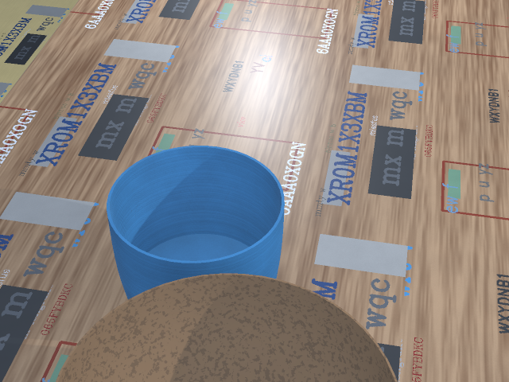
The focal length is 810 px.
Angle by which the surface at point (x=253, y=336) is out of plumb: 27 deg
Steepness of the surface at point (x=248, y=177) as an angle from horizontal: 89 deg
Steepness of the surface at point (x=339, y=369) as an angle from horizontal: 70 deg
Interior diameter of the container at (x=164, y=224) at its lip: 10 cm
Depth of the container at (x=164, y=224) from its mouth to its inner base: 7 cm
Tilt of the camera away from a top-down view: 49 deg
